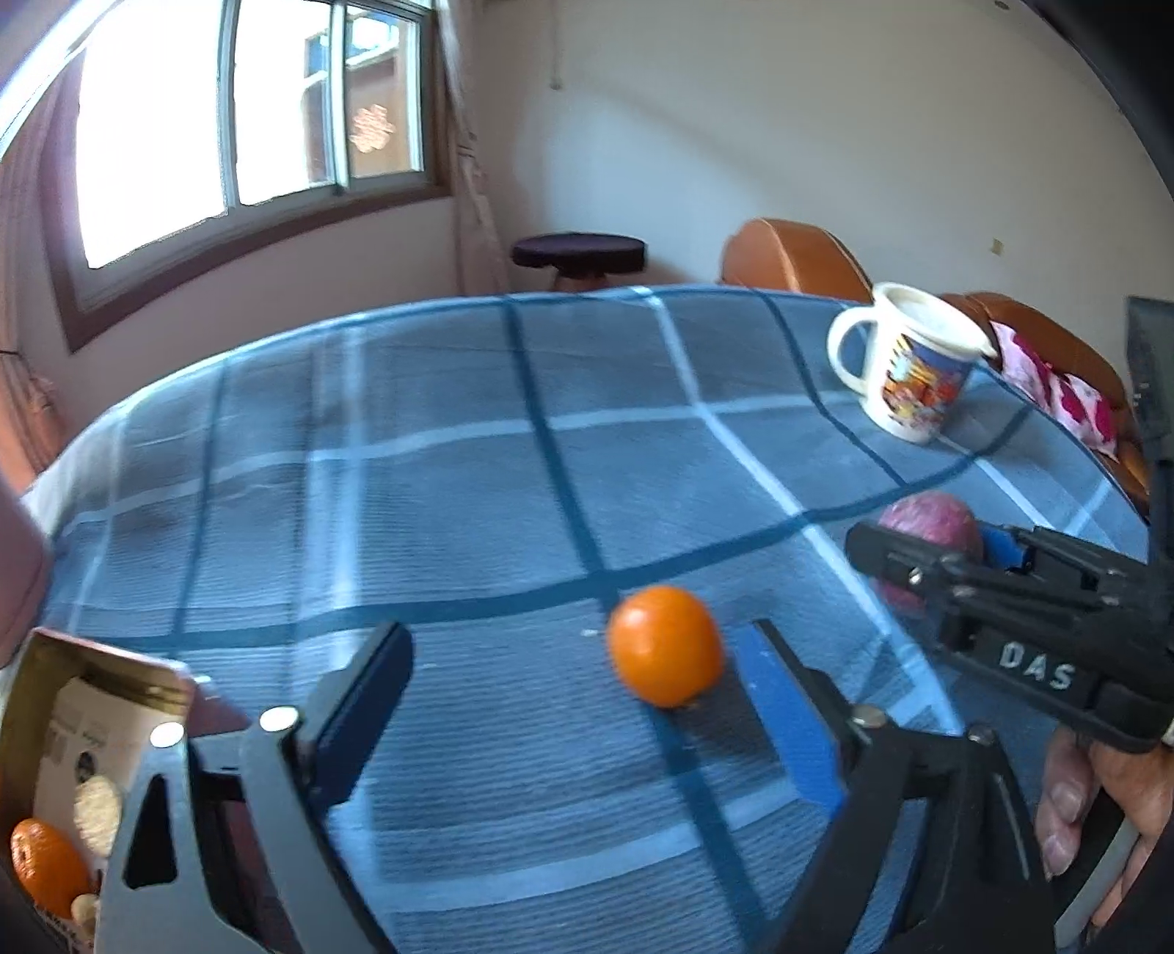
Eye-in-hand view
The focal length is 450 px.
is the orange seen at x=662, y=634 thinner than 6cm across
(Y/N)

Y.

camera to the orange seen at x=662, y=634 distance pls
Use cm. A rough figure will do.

Approximately 13cm.

